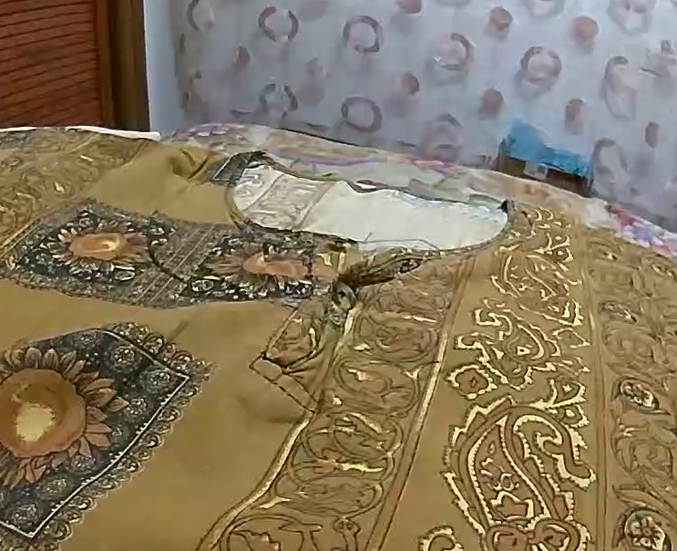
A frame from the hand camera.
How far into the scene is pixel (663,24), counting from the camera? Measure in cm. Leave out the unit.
159
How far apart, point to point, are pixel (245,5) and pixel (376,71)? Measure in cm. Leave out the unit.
55
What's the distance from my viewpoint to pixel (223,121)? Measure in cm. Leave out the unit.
222
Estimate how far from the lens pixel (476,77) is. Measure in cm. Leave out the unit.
191
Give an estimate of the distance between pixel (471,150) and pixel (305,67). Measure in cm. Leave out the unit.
68
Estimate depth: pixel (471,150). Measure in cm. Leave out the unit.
203
